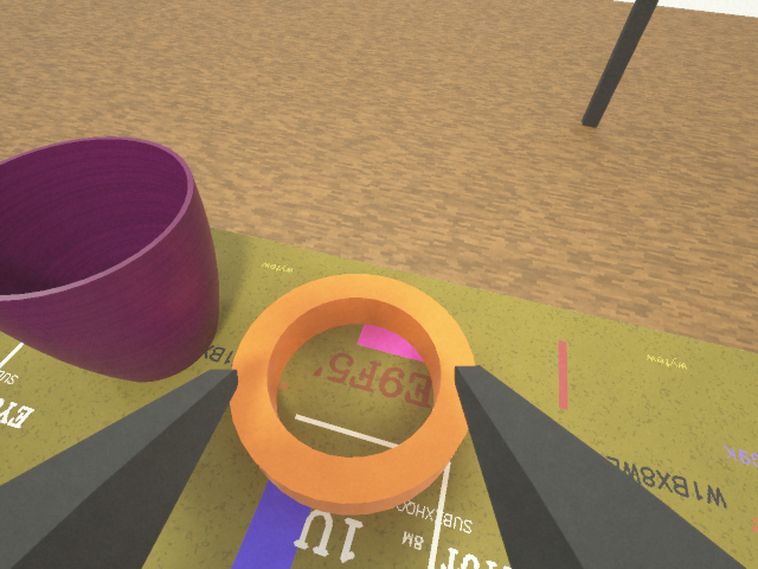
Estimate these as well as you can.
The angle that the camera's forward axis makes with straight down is 39 degrees.
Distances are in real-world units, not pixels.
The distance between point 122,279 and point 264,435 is 7.7 centimeters.
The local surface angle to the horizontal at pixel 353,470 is 0 degrees.
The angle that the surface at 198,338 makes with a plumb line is 15 degrees.
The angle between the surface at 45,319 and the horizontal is 88 degrees.
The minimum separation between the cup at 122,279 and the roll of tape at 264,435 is 1.9 centimeters.
